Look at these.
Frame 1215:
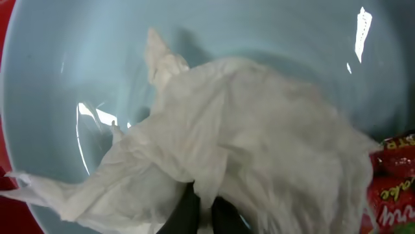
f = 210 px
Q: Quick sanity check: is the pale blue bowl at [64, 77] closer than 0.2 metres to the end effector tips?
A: yes
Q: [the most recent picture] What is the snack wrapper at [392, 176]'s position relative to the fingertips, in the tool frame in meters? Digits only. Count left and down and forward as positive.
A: [-0.074, -0.016, -0.007]
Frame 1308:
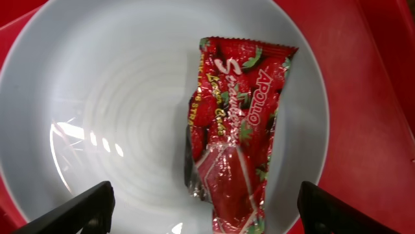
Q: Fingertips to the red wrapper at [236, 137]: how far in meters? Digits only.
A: 0.040
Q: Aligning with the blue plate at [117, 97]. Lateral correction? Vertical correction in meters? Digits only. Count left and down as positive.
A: [+0.054, -0.026]
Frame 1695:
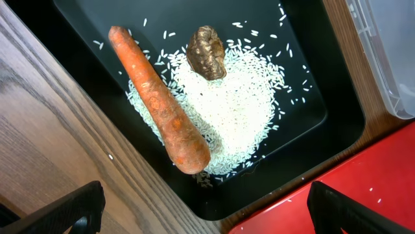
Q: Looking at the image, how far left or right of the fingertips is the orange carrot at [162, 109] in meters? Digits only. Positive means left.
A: +0.038
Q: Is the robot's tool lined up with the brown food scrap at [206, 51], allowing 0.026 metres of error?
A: no
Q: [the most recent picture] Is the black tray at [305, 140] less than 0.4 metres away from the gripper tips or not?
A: yes
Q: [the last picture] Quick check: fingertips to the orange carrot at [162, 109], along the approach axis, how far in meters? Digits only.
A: 0.092
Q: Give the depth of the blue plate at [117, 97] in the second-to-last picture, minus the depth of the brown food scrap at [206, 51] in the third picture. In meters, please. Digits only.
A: -0.033
